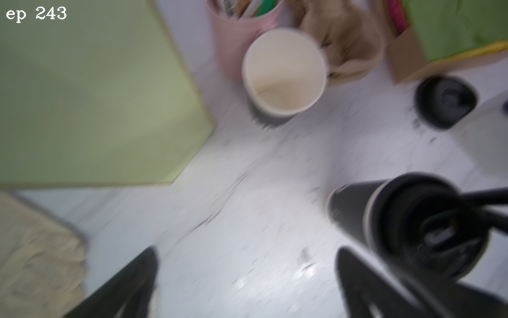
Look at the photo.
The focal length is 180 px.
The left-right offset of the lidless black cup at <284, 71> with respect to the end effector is 5.2 cm to the right.
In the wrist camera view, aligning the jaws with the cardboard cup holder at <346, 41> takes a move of 15.4 cm to the right and 11.3 cm up.
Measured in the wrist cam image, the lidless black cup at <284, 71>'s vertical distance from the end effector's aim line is 7.5 cm up.
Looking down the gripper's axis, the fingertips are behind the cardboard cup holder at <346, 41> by 25.9 cm.
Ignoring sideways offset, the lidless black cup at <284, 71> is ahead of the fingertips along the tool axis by 20.5 cm.
